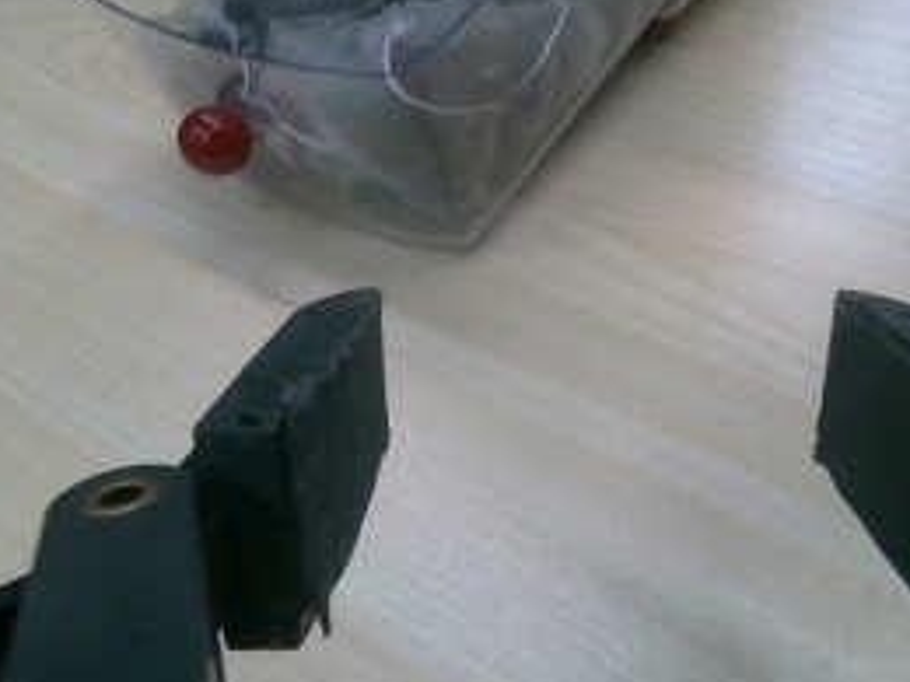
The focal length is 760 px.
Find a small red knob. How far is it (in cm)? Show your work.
Pixel: (211, 138)
Opposite edges: (180, 139), (250, 139)
Span in the image = 250 - 180 = 70 px
Actual span ~ 1.6 cm
Distance from the camera = focal length * actual span / span in the image = 760 * 1.6 / 70 = 17.4 cm
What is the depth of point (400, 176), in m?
0.179
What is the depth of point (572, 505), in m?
0.153
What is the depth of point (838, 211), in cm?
20.8
